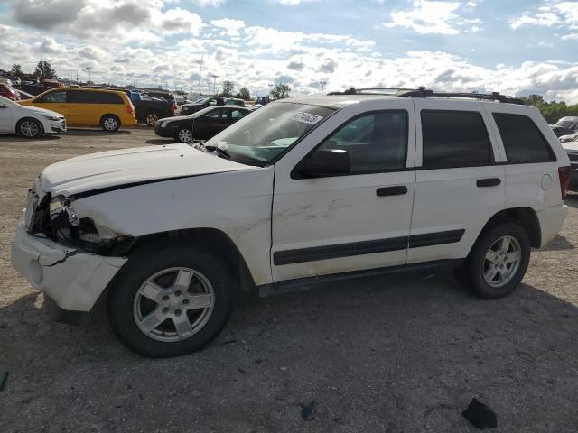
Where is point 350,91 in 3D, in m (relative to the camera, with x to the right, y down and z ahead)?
(0.64, -1.29, 4.96)

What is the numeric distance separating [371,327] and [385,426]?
3.81ft

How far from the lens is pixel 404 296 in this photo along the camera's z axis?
14.6ft

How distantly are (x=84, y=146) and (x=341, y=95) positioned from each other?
11.8 metres

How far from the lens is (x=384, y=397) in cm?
292

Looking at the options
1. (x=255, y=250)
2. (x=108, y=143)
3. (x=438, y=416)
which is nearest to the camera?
(x=438, y=416)

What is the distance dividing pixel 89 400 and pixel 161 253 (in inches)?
36.5

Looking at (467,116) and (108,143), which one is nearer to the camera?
(467,116)

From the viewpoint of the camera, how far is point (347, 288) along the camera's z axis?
4543 millimetres

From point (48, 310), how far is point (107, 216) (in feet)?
2.80

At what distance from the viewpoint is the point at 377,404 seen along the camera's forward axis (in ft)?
9.34

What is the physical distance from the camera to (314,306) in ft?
13.5

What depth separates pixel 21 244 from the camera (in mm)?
3170

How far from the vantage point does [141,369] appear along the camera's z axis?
10.1 ft

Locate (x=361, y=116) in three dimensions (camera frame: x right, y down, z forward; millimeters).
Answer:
(551, -757, 3650)

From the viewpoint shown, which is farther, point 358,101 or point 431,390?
point 358,101

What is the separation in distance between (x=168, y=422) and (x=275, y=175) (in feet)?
5.41

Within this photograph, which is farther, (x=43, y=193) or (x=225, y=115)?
(x=225, y=115)

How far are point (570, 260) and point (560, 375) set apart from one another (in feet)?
9.71

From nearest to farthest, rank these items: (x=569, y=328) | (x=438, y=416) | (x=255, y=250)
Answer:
(x=438, y=416)
(x=255, y=250)
(x=569, y=328)

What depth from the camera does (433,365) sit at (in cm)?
329

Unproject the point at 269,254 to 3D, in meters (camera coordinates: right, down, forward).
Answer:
(-0.13, 0.27, 3.34)

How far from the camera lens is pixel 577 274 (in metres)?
5.27
